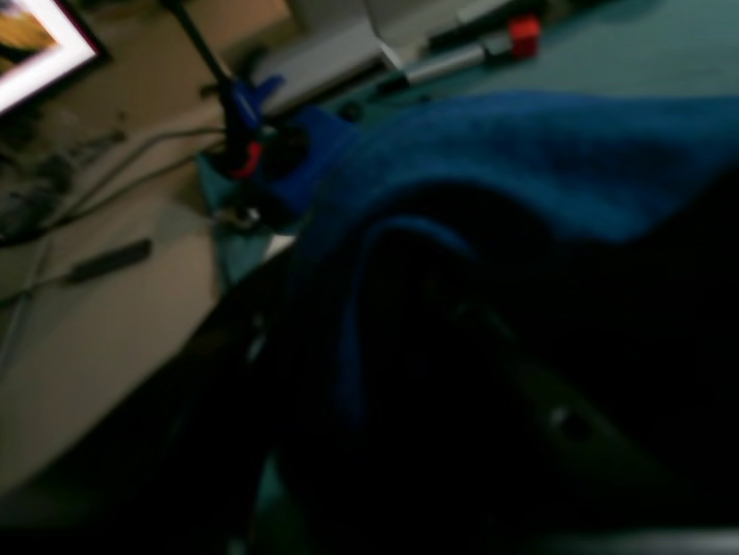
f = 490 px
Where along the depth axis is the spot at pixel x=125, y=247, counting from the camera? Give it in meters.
0.638m.

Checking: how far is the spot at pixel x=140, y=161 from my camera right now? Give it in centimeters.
75.1cm.

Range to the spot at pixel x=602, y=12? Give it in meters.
It's 0.585m away.

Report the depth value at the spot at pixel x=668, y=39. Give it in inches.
It's about 20.8in away.

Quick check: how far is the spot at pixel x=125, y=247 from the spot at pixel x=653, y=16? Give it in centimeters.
It comes to 70.2cm.

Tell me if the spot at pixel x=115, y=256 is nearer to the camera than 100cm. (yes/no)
yes

